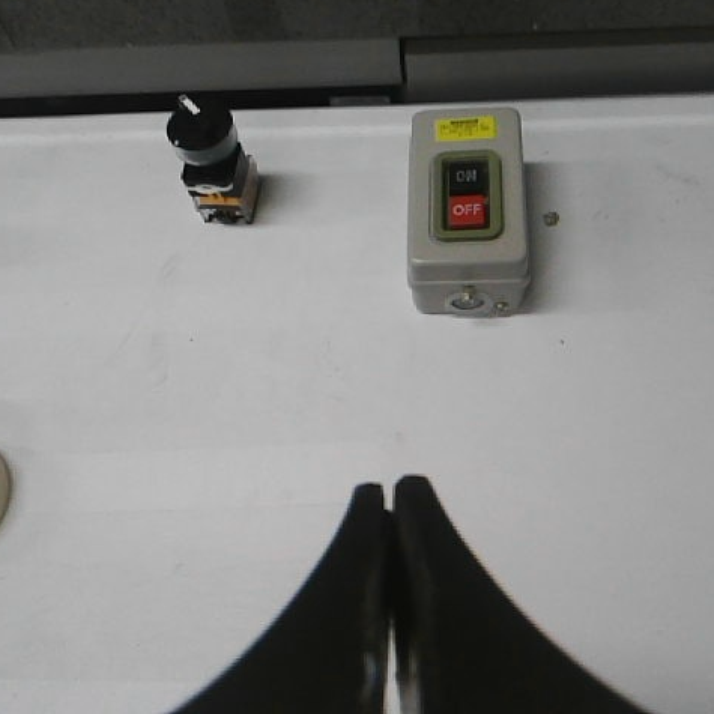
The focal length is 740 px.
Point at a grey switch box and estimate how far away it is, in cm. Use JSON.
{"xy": [468, 247], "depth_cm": 34.7}
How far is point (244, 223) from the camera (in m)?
0.429
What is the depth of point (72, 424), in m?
0.377
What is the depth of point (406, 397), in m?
0.368
